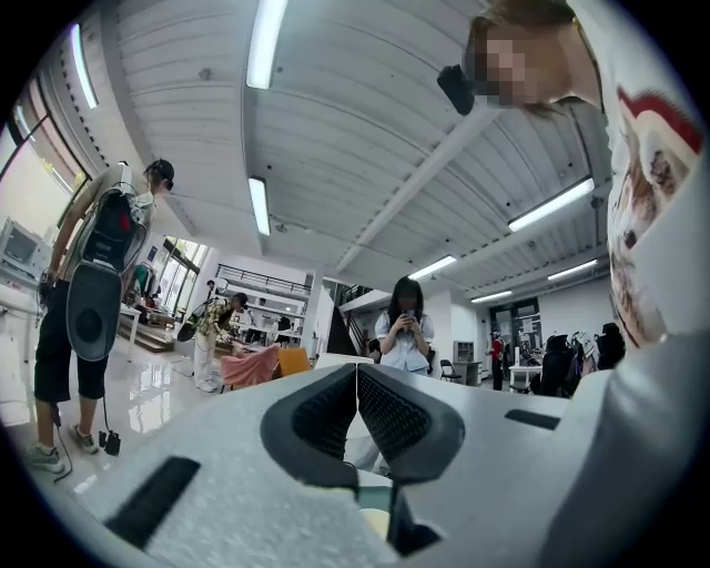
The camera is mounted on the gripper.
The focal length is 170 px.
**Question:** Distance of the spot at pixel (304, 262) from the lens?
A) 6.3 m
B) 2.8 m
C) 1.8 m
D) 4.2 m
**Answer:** D

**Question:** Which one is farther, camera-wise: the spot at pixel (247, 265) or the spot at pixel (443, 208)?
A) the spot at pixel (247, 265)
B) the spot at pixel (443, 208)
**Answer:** A

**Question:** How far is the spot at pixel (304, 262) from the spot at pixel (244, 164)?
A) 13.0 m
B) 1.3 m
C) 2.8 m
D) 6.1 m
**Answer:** C

